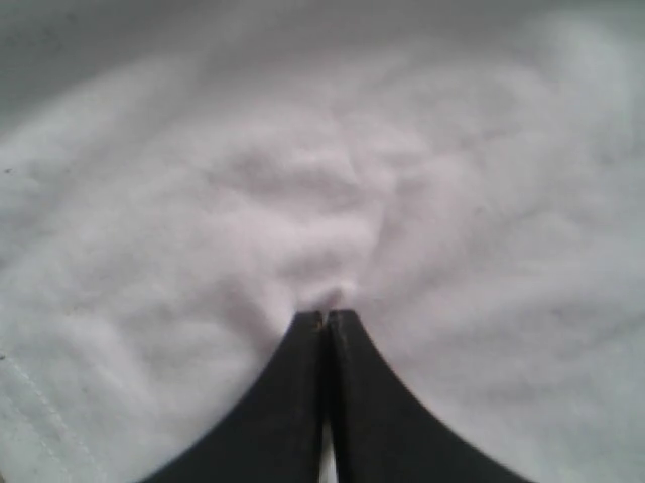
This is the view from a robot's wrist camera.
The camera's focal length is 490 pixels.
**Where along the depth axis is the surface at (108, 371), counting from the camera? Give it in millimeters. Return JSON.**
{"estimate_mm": 121}

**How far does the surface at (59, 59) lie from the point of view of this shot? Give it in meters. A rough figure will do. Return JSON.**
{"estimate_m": 0.13}

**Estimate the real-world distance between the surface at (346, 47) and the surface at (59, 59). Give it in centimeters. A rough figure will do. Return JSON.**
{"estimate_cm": 8}

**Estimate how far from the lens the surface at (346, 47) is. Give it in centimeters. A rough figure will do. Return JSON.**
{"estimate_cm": 13}

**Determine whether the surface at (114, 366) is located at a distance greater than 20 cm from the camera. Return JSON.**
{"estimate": false}

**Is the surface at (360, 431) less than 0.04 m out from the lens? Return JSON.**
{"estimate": false}

